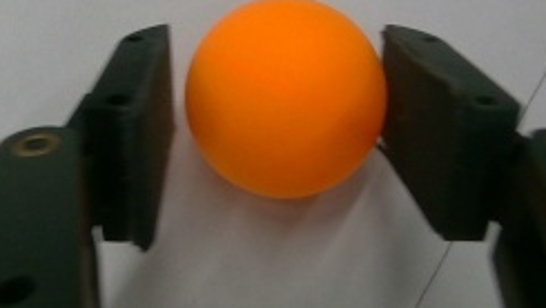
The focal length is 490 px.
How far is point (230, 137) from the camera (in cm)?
8.2
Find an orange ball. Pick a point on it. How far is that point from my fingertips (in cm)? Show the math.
Where the fingertips would meet: pixel (265, 86), depth ≈ 10.8 cm
Orange ball: pixel (286, 81), depth ≈ 7.9 cm
Forward = object depth - fingertip depth = 7.9 - 10.8 = -2.9 cm
Right of the fingertips ≈ 0.2 cm
Down from the fingertips ≈ 0.0 cm
Distance = √(forward² + right² + down²) = √((-2.9)² + 0.2² + 0.0²) = 2.9 cm
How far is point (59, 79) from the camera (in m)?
0.117
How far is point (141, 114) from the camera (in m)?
0.077
